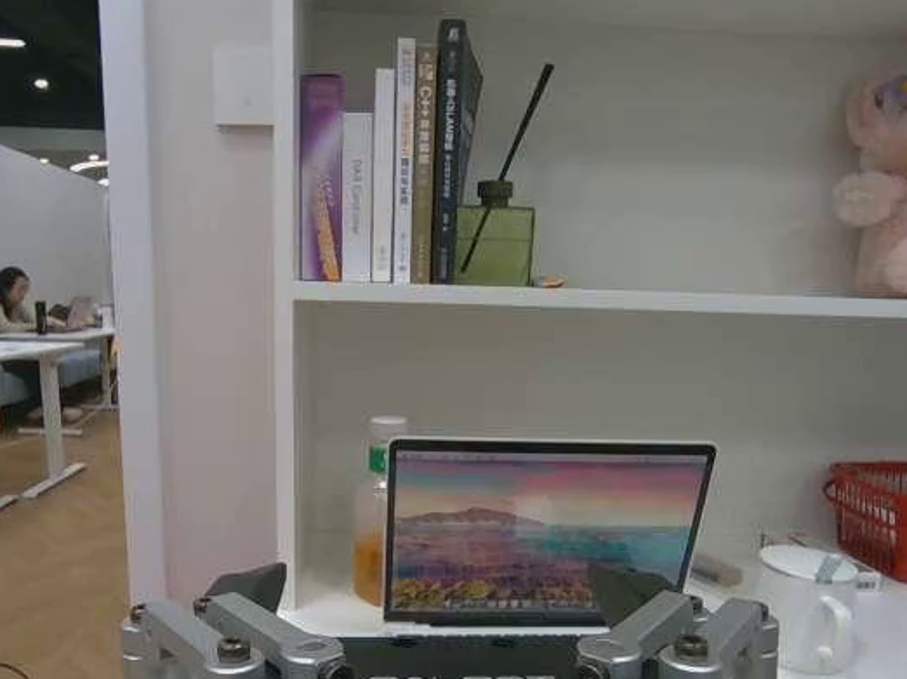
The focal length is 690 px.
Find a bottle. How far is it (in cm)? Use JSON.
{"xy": [360, 572], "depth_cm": 75.4}
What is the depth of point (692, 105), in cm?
86.5
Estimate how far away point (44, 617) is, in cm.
221.7
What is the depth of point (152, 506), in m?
0.947
